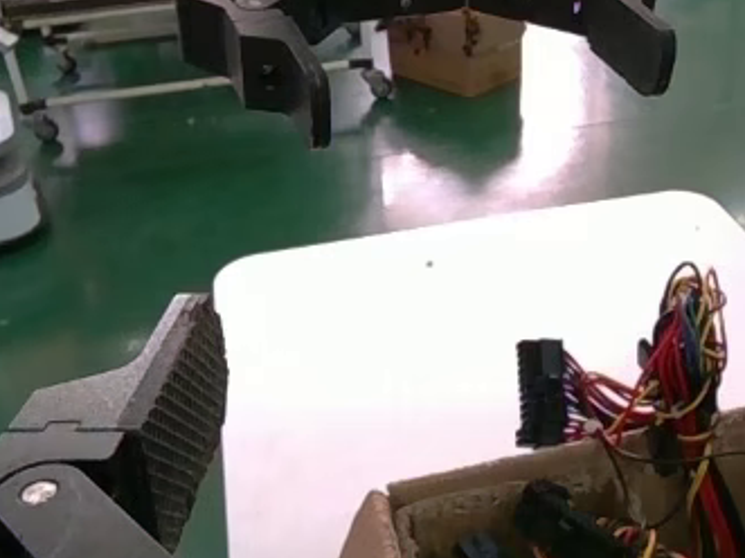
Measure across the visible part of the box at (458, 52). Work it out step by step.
Actual size ≈ 43.3 cm
Edges: (390, 52), (521, 52)
Apparent size = 521 − 390 = 131 px
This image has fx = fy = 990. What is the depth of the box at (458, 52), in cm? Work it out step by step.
Distance = focal length × actual size / apparent size = 990 × 43.3 / 131 = 327.2 cm
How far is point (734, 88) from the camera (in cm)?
307.2
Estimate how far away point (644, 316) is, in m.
0.939
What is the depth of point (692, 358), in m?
0.393
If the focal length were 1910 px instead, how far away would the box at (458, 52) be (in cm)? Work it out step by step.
Distance = focal length × actual size / apparent size = 1910 × 43.3 / 131 = 631.3 cm
